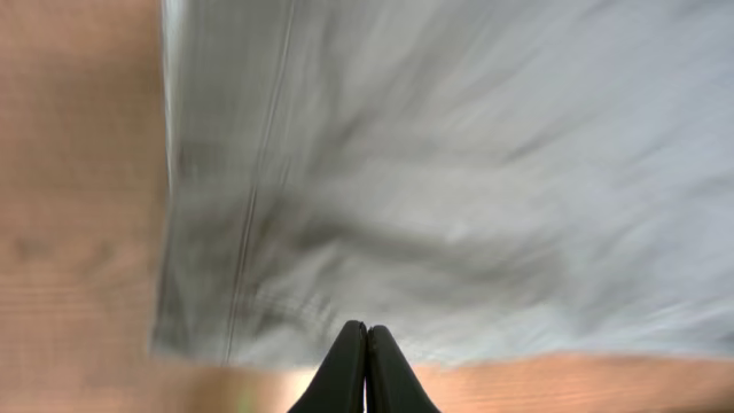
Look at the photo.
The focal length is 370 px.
Query: For alignment with the grey cloth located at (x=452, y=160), what lateral step should the arm take?
Result: 45mm to the right
Query: How far in the gripper's pointing direction does the grey cloth lie beyond the fingertips?
Result: 120mm
